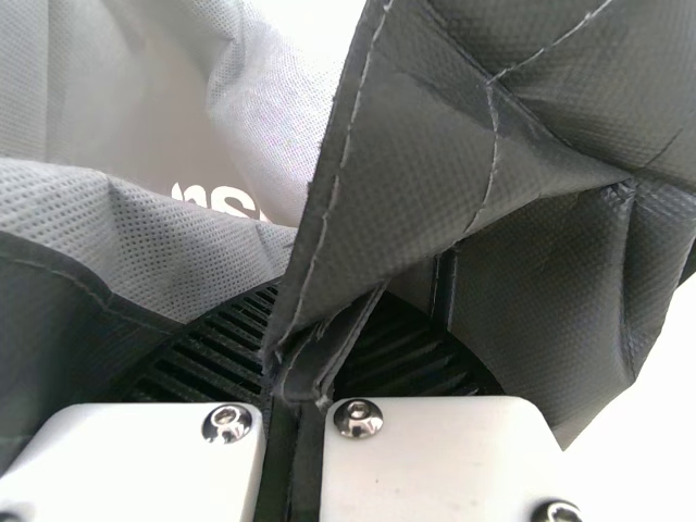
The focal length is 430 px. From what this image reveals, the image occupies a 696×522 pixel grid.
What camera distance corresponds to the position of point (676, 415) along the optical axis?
299 mm

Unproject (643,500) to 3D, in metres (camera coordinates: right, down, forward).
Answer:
(0.218, 0.178, 0.314)

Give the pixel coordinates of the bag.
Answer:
[402,164]

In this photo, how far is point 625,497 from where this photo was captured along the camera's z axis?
31.5cm

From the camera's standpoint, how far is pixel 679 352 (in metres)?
0.273

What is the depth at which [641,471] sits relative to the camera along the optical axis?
0.326 metres

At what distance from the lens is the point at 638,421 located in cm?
32.5

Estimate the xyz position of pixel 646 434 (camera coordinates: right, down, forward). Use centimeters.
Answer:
(23.0, 13.5, 32.7)

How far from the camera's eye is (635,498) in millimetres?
314

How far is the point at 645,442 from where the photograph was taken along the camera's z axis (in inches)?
13.05

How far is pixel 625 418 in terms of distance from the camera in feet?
1.093
